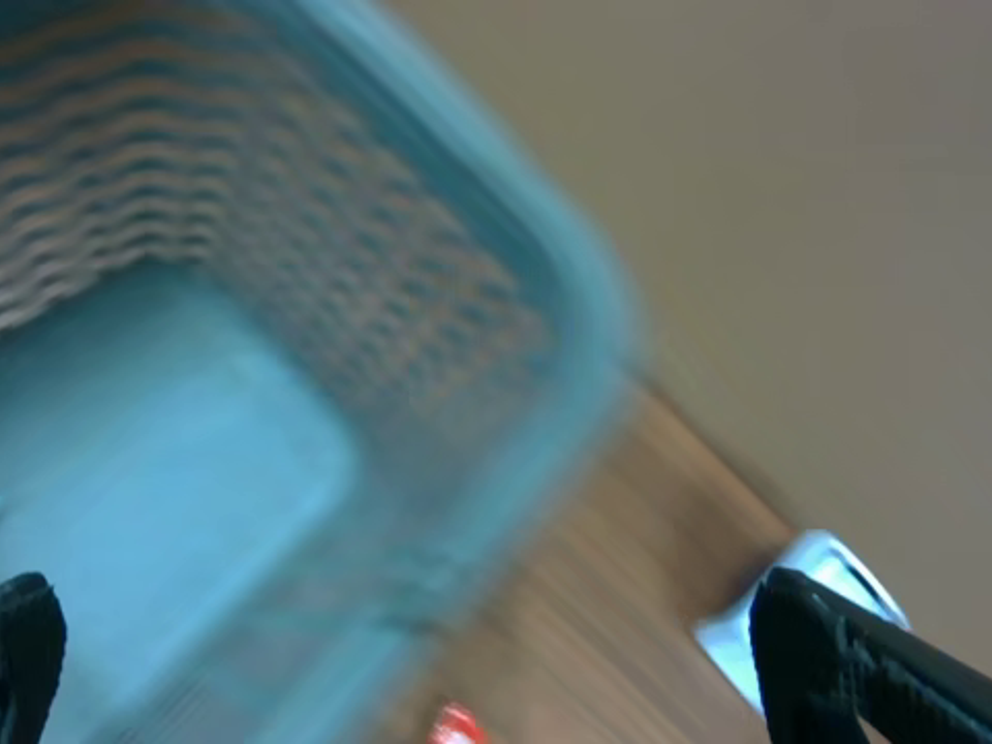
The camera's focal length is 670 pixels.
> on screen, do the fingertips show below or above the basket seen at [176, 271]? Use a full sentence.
The fingertips appear below the basket seen at [176, 271] in the picture.
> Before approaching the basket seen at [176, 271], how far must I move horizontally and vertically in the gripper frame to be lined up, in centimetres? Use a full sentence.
The alignment correction needed for the basket seen at [176, 271] in the end effector's frame is 17.2 cm left and 7.6 cm down.
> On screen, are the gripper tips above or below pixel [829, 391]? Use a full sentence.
The gripper tips appear below pixel [829, 391] in the image.
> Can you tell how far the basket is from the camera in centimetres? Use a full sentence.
In this image, the depth of the basket is roughly 49.0 cm.
